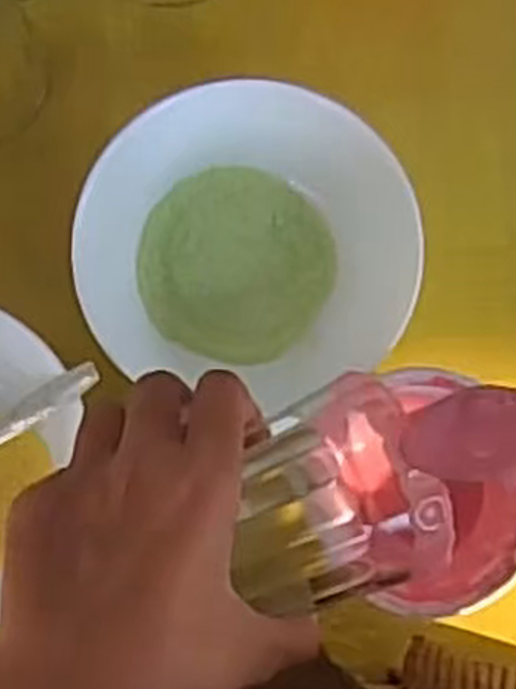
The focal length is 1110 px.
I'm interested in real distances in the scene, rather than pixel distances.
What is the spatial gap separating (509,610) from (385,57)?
263 mm

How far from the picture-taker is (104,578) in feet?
1.06

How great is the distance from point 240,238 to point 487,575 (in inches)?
7.33

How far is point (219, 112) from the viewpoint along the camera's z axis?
18.59 inches

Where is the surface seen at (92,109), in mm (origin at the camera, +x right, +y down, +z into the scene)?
(-81, -115, 544)

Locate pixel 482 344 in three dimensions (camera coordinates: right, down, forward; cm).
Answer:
(10.3, 0.0, 51.7)

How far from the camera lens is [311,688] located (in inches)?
15.12

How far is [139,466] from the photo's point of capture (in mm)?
338

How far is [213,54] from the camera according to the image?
0.55 meters

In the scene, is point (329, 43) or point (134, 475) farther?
point (329, 43)

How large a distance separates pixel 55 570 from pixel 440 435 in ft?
0.43

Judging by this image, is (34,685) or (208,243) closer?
(34,685)

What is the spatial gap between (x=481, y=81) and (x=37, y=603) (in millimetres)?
343

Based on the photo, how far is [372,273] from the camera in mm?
487

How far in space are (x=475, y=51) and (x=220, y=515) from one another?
0.984 feet

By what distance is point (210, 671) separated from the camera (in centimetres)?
32.0

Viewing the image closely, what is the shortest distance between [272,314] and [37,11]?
0.19 metres

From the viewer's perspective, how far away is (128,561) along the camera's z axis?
32.4 centimetres

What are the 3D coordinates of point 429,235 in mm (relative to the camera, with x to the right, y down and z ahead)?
(80, -51, 525)

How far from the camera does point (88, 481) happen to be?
0.34 meters

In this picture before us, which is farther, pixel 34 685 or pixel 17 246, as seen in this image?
pixel 17 246
